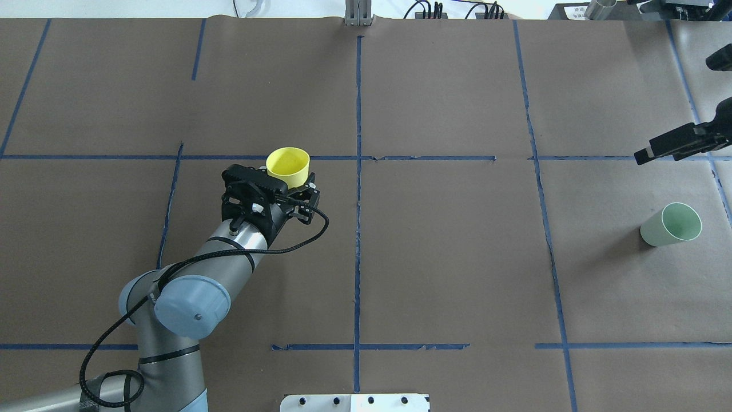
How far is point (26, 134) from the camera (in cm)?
90.2
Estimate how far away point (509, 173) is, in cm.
89.0
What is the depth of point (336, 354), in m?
0.755
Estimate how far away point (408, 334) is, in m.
0.763
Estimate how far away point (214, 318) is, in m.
0.470
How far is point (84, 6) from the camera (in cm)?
118.9
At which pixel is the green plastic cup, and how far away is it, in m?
(676, 222), 0.812 m
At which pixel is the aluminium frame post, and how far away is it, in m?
(358, 12), 0.992 m
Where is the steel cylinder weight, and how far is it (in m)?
(596, 10), 1.077 m
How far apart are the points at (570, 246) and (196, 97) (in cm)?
90.0
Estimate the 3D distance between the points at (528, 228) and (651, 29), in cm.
66.1
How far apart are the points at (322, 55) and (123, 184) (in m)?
0.543
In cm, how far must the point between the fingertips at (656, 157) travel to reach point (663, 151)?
9.5
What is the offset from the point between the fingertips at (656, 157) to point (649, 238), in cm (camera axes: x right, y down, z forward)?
9.6, 14.6, 15.2
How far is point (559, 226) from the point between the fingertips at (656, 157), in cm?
23.4
